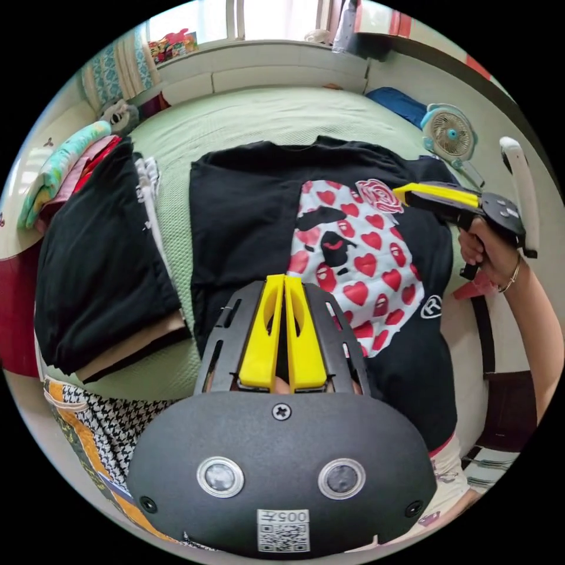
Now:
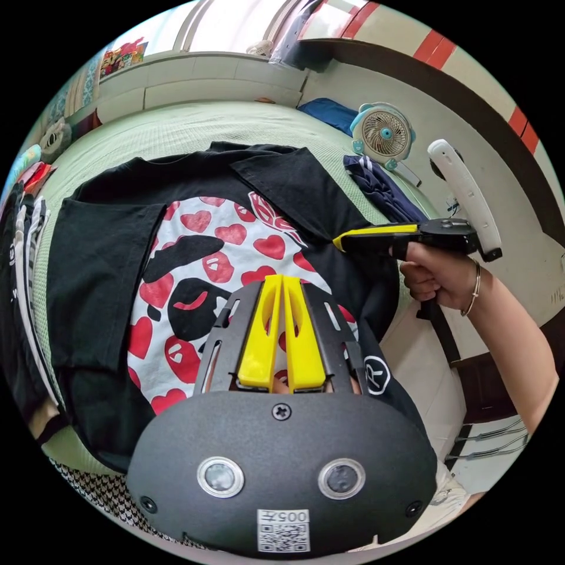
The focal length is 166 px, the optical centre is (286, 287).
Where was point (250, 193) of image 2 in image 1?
[357, 183]
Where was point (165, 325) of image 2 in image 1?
[318, 255]
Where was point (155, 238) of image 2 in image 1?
[299, 204]
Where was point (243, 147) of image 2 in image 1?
[343, 142]
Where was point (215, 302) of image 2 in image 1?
[346, 248]
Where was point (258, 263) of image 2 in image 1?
[369, 230]
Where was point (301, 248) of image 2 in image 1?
[394, 225]
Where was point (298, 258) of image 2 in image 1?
[393, 231]
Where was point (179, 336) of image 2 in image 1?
[326, 263]
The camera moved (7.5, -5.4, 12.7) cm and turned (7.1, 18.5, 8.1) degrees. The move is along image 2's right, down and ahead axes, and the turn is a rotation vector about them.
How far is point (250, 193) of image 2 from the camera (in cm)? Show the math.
Match in image 1: (357, 183)
Lens distortion: too large to triangulate
Depth by eye ≈ 23.5 cm
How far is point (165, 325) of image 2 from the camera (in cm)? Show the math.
Match in image 1: (318, 255)
Lens distortion: too large to triangulate
Depth by eye ≈ 12.9 cm
